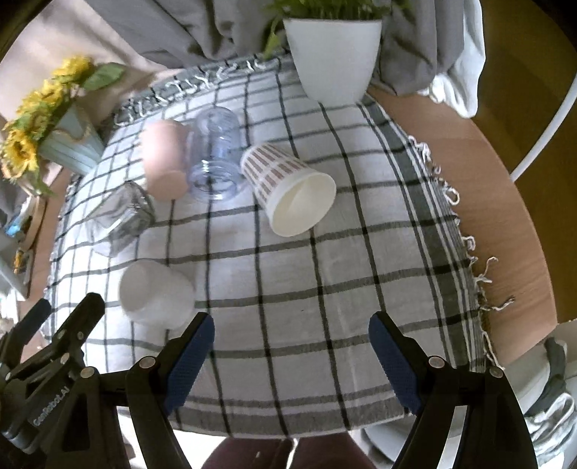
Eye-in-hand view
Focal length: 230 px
pixel (450, 110) camera depth: 31.7 centimeters
pixel (171, 323) vs pixel (140, 236) farther: pixel (140, 236)
range delta pixel (144, 112) minus pixel (436, 174): 15.7 centimeters
nearest pick (pixel (181, 304), pixel (264, 215)): pixel (181, 304)
